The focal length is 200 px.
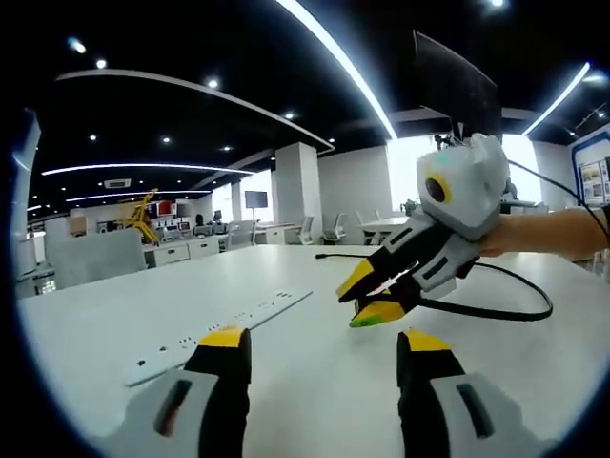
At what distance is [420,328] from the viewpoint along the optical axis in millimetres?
180

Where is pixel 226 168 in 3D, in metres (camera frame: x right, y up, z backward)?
(-2.598, 1.829, -4.988)

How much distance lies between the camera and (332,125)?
140.87 inches

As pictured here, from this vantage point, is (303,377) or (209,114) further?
(209,114)

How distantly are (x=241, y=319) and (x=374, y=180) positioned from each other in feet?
15.546

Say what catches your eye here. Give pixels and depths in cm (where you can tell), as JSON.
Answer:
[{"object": "cable", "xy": [515, 316]}, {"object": "forearm", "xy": [553, 234]}, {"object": "power strip", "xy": [258, 313], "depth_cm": 25.2}, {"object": "white pillar", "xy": [297, 191], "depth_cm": 402.4}]

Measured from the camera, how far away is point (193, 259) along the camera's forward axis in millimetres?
1793

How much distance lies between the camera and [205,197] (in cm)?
595.0

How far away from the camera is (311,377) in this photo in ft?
0.434

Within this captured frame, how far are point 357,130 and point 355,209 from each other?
6.307 ft

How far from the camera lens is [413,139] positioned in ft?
12.446

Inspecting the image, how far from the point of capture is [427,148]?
3658 millimetres

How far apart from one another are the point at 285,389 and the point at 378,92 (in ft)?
10.980

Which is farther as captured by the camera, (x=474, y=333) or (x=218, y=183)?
(x=218, y=183)

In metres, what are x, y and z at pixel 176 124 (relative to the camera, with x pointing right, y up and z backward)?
(-2.426, 1.859, -2.401)

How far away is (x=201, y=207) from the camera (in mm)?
5969

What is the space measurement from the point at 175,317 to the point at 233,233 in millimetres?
2146

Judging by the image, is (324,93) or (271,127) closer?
(324,93)
